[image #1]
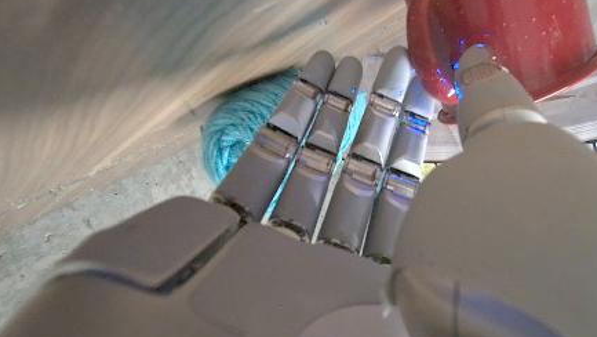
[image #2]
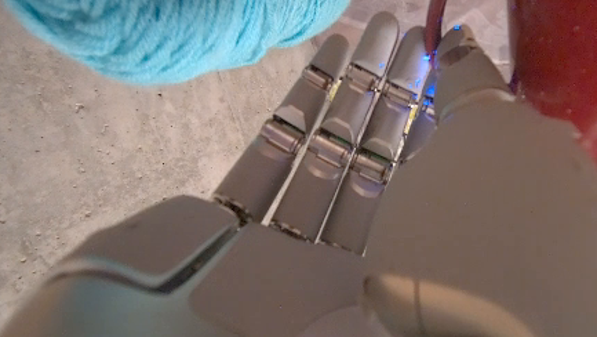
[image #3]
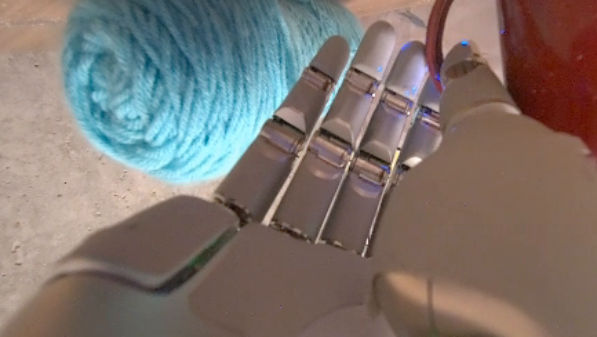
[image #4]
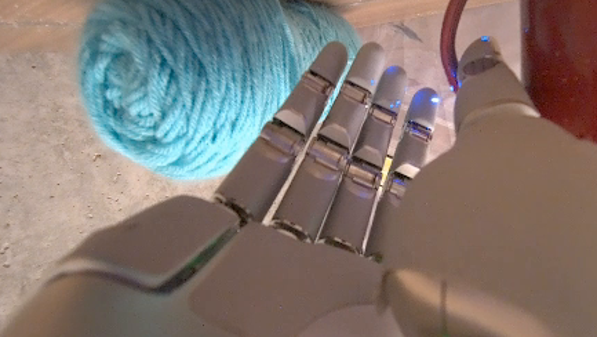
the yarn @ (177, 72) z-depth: 148 millimetres.
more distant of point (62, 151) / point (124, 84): Point (62, 151).
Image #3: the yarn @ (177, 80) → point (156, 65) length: 9 millimetres.
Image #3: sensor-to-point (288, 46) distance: 176 millimetres.
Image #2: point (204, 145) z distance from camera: 611 millimetres.
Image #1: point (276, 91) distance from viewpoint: 250 millimetres.
